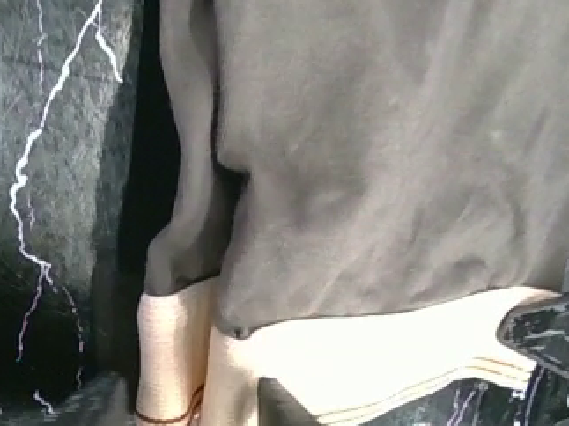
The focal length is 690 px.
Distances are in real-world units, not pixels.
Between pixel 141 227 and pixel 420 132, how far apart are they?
0.224 feet

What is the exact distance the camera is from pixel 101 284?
0.452 ft

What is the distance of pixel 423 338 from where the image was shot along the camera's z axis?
20.1 cm

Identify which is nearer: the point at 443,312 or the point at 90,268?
the point at 90,268

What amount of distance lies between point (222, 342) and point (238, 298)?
11 mm

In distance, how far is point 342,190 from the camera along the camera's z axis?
0.150m

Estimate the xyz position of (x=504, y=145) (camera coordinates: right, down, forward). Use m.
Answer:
(0.059, -0.018, 0.199)

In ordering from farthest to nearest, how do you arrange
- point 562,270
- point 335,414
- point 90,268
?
point 562,270, point 335,414, point 90,268

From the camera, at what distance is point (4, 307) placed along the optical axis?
0.124 meters

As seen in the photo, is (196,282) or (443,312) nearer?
(196,282)

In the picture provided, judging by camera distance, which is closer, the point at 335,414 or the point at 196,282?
the point at 196,282

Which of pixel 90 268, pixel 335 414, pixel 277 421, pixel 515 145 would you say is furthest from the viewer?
pixel 515 145

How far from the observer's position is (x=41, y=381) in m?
0.133

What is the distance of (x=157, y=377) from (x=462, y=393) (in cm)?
13.9

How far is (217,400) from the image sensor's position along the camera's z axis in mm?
150

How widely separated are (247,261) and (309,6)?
0.167 feet

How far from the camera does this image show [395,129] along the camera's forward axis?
6.11 inches

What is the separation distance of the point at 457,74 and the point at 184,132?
73 mm

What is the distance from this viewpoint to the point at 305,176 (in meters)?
0.147

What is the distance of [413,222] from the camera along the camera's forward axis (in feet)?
0.595

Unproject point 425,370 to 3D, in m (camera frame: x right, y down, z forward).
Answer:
(0.042, 0.047, 0.207)

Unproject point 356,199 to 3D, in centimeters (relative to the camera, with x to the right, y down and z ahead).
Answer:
(1.5, -0.2, 15.1)

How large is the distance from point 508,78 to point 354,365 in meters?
0.083
